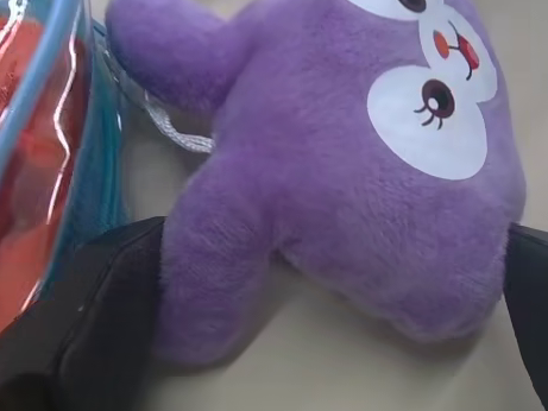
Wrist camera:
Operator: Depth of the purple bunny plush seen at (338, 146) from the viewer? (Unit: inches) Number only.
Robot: 3.5
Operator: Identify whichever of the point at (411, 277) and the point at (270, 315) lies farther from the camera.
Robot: point at (270, 315)
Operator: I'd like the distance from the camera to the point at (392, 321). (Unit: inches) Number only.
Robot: 3.8
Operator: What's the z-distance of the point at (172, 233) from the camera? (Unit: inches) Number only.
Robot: 3.5
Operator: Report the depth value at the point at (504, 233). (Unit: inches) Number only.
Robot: 3.5
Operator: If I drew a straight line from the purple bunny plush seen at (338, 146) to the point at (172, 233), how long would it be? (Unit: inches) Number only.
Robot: 1.4
